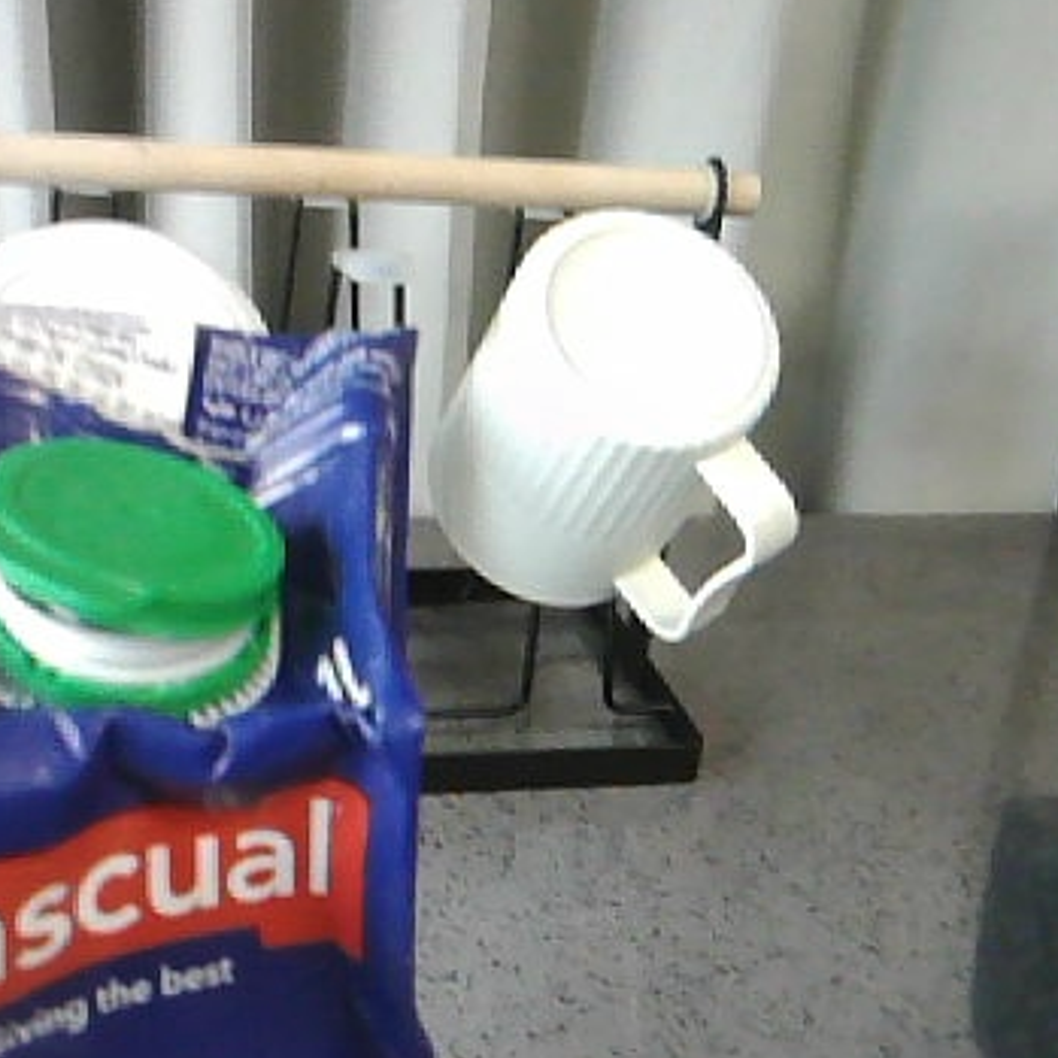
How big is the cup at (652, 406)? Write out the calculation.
Actual size ≈ 11.5 cm
Edges: (552, 604), (729, 258)
Size in the image = √((729 − 552)² + (604 − 258)²) = 389 px
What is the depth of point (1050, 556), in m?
0.655
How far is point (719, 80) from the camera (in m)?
0.562
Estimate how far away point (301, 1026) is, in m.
0.154
